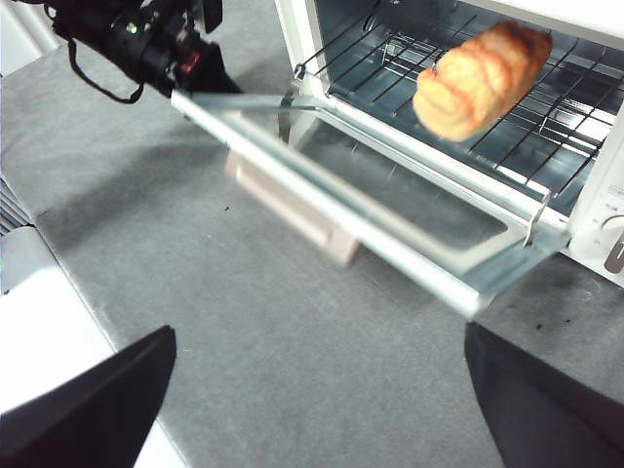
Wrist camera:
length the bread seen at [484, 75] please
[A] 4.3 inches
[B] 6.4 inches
A
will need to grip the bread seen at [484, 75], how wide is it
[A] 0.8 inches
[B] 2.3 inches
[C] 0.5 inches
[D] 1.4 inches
B
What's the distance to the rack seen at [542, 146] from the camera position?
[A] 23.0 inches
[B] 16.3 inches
B
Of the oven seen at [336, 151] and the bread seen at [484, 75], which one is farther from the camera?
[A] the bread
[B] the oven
B
